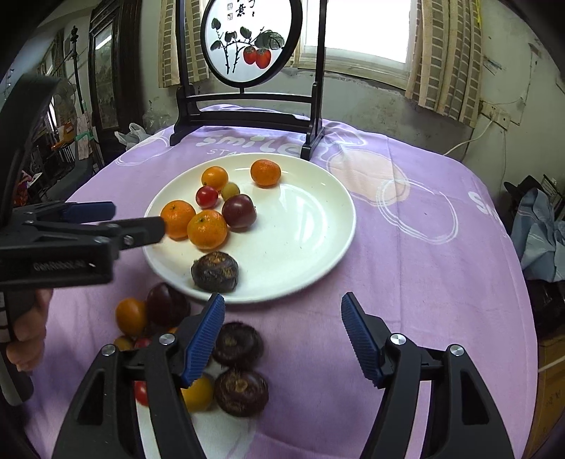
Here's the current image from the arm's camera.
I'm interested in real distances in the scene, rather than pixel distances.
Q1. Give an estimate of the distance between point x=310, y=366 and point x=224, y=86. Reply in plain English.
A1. roughly 1.280 metres

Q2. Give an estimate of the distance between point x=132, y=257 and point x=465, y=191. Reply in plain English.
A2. roughly 0.585 metres

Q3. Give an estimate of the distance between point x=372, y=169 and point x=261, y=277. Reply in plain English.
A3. roughly 0.283 metres

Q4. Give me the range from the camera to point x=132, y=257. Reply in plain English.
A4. Approximately 0.225 metres.

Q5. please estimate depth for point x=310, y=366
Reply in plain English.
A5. It's roughly 0.159 metres from the lens.

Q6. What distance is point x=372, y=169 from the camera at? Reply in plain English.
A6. The depth is 0.353 metres.

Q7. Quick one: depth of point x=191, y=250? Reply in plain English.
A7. I'd say 0.228 metres.

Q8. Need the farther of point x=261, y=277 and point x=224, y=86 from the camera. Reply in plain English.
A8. That would be point x=224, y=86.

